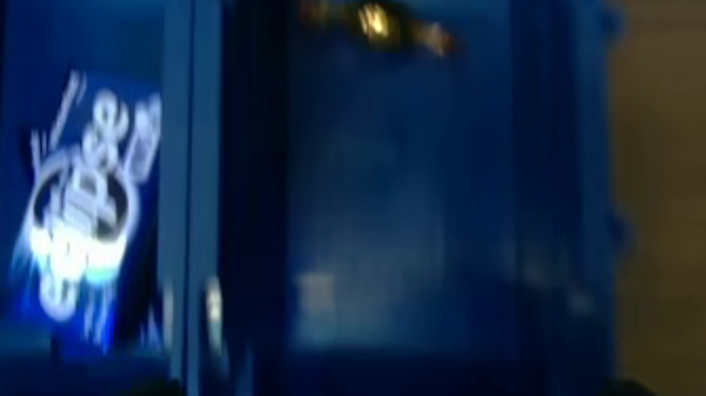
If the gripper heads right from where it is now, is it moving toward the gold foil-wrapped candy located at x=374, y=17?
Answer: No.
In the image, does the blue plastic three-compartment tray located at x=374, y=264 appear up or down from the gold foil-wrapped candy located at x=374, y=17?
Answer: Down.
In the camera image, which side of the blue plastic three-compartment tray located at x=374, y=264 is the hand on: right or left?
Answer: Right.
